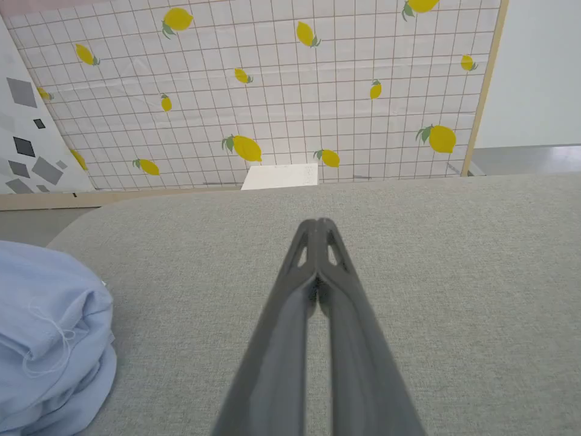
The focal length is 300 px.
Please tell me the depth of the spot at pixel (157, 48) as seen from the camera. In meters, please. 0.772 meters
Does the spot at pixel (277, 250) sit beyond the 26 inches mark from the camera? no
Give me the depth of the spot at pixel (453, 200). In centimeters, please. 35.6 centimeters
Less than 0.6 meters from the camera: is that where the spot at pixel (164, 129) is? no
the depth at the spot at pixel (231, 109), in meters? 0.859 meters
